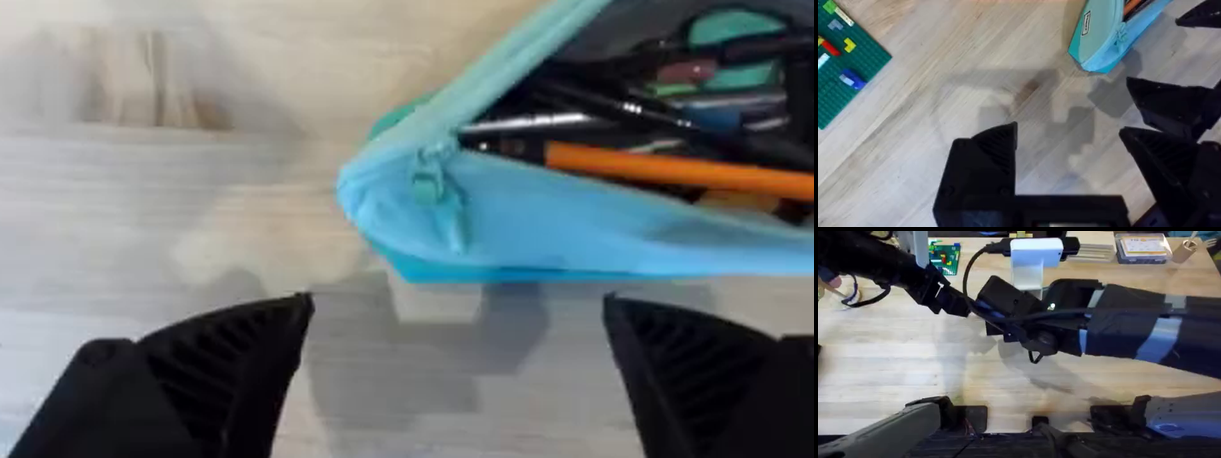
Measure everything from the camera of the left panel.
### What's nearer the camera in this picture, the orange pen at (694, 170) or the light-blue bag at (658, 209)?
The light-blue bag.

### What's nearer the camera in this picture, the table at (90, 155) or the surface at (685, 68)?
The surface at (685, 68).

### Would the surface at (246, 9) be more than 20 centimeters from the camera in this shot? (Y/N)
Y.

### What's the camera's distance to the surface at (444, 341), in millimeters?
301 millimeters.

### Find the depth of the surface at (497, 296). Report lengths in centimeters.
30 centimeters.

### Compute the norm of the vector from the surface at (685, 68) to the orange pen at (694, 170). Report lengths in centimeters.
4 centimeters.

